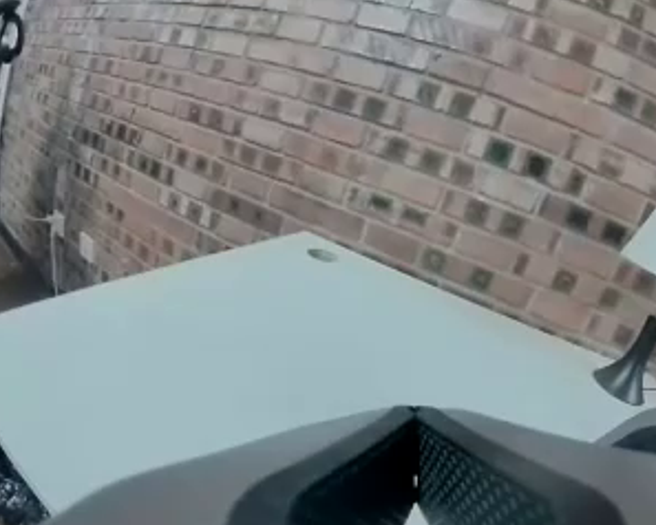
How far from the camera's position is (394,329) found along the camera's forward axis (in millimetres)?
433

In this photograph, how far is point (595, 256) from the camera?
48.5cm

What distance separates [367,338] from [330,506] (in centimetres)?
33.6

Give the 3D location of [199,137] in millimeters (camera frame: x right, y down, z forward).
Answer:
(-330, -306, 808)

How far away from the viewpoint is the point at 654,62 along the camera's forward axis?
14.00 inches

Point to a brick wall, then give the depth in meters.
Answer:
[544, 12], 0.428 meters

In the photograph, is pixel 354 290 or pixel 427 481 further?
pixel 354 290

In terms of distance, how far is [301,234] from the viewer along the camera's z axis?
26.81 inches

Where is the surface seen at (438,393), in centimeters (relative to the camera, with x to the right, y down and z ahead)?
(11.1, 14.1, 32.5)

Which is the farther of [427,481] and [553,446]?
[427,481]

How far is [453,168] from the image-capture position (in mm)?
569

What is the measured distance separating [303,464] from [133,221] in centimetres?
109.4

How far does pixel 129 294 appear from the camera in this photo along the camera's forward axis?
34.2 cm

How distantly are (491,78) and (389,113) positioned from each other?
0.672 feet

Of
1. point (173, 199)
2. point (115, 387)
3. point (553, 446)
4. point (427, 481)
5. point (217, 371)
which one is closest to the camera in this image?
point (553, 446)

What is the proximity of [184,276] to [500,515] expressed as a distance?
0.41 meters

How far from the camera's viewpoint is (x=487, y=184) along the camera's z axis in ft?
1.80

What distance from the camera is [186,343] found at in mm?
305
